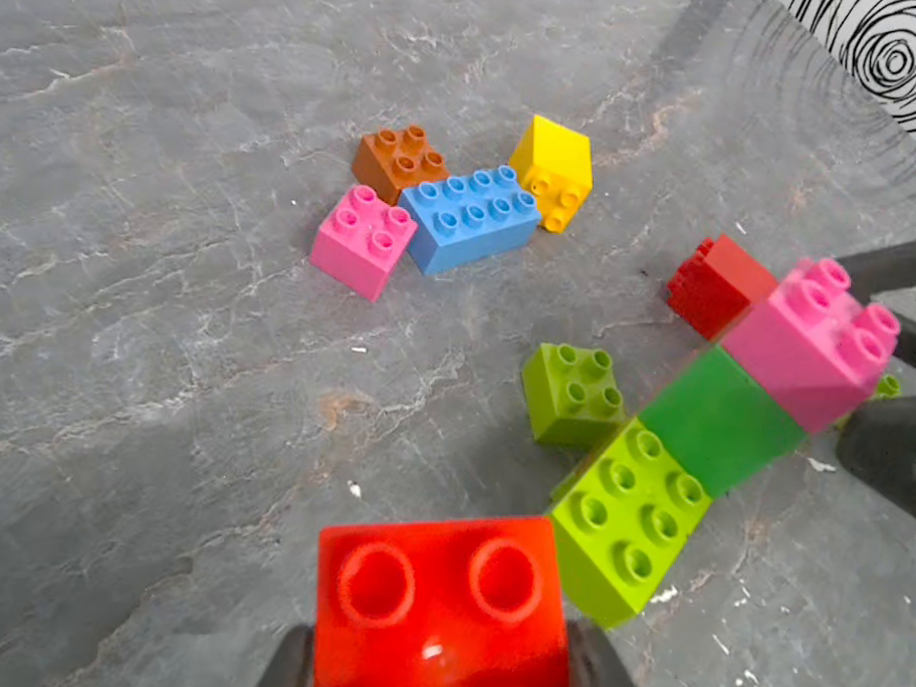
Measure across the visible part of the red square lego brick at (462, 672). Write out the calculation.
Physical size ≈ 3.1 cm
Endpoints: (315, 682), (567, 665)
Size in the image = sqrt((567 - 315)^2 + (682 - 665)^2) = 253 px
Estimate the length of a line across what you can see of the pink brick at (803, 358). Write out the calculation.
Physical size ≈ 3.5 cm
Endpoints: (769, 393), (858, 303)
Size in the image = sqrt((858 - 769)^2 + (393 - 303)^2) = 127 px
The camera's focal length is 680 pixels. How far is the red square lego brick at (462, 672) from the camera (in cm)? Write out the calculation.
Depth = focal length * physical size / size in the image = 680 * 3.1 / 253 = 8.3 cm
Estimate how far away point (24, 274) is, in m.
0.225
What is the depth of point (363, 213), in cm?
27.4
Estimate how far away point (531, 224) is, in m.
0.319
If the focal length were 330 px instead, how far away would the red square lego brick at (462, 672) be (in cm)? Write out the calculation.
Depth = focal length * physical size / size in the image = 330 * 3.1 / 253 = 4.0 cm
